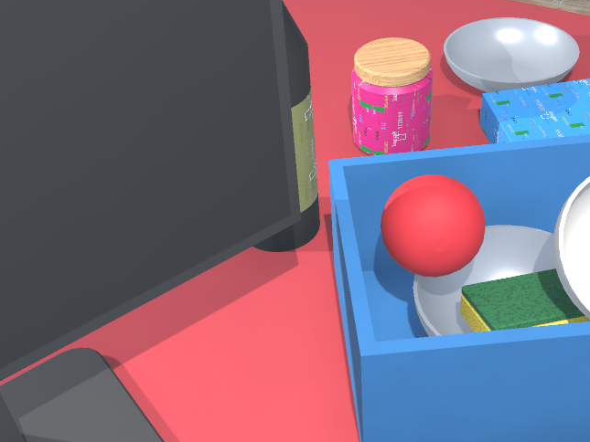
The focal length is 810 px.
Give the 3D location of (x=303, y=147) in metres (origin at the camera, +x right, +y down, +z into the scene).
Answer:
(0.007, -0.062, 0.680)

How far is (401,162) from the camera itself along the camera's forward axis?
635 mm

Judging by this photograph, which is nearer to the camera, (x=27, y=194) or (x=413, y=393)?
(x=27, y=194)

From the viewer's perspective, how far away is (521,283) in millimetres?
617

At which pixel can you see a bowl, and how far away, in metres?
[510, 53], 0.963 metres

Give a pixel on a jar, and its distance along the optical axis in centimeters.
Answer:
(391, 96), 77.9 centimeters

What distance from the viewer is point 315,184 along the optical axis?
72.2 cm

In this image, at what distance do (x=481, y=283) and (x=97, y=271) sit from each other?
0.288m

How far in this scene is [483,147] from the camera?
63.9 cm

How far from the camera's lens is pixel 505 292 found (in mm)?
607

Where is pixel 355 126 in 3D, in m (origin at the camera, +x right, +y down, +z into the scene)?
(0.062, -0.097, 0.835)

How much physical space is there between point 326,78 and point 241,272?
33.4cm

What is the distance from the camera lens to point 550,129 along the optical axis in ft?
2.582

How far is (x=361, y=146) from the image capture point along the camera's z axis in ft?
2.750

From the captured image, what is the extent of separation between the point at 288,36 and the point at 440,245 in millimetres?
197

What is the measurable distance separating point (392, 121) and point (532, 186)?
18.2cm

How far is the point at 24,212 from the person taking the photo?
0.461m
